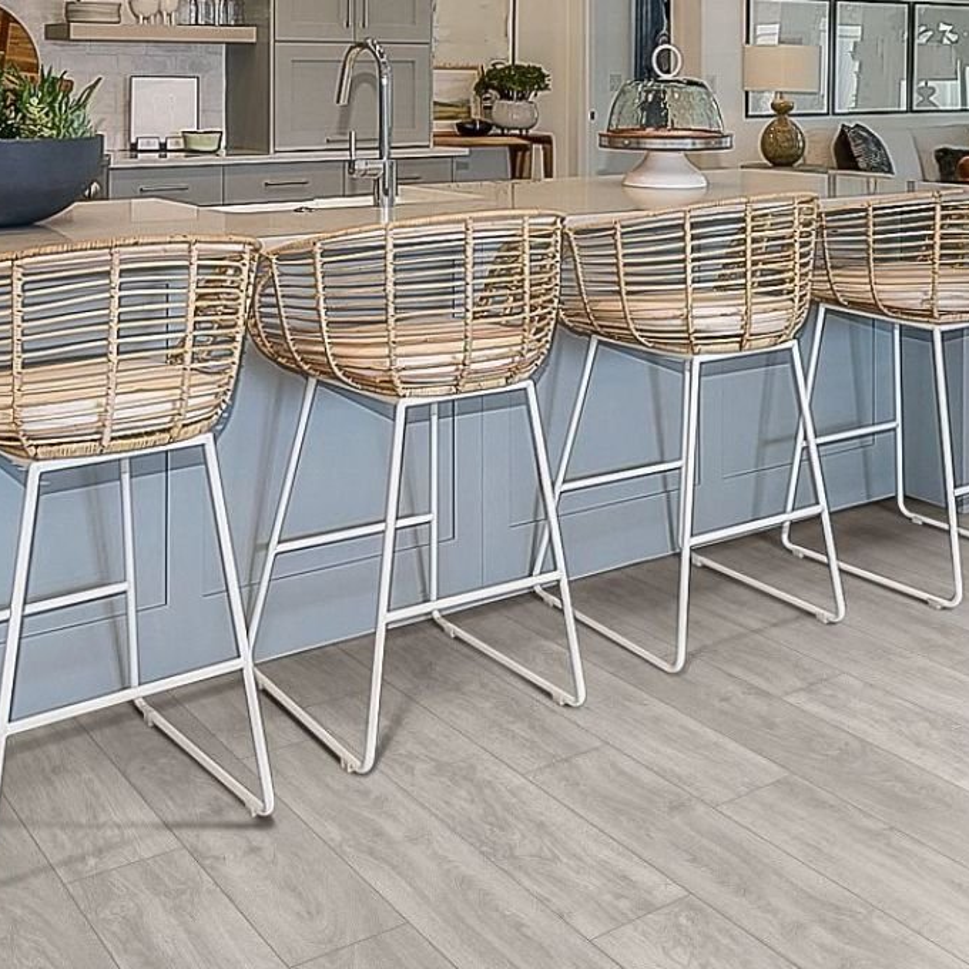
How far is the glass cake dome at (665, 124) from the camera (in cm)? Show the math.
Endpoints: (668, 40), (668, 190)
Real span ≈ 32.8 cm
Apparent span = 190 − 40 = 150 px
Focal length ≈ 1670 px
Distance = focal length × real span / apparent span = 1670 × 32.8 / 150 = 365.2 cm
